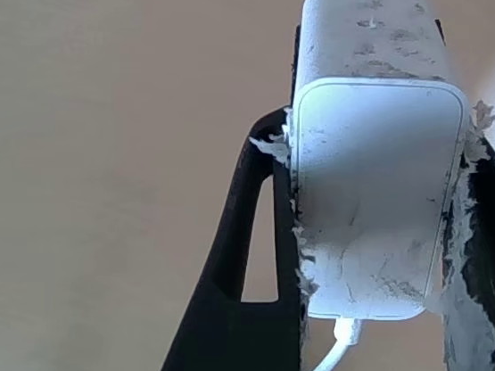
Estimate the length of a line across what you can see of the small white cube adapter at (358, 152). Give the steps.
Physical size ≈ 2.9 cm
Opposite edges: (291, 150), (459, 156)
Size in pixels = √((459 − 291)² + (156 − 150)²) = 168 px
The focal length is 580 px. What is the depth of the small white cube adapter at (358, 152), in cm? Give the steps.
Distance = focal length × physical size / size in pixels = 580 × 2.9 / 168 = 10.0 cm
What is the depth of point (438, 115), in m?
0.10
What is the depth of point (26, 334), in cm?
22.1
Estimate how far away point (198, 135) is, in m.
0.24
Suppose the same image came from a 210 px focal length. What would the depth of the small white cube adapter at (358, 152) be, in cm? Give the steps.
Distance = focal length × physical size / size in pixels = 210 × 2.9 / 168 = 3.6 cm
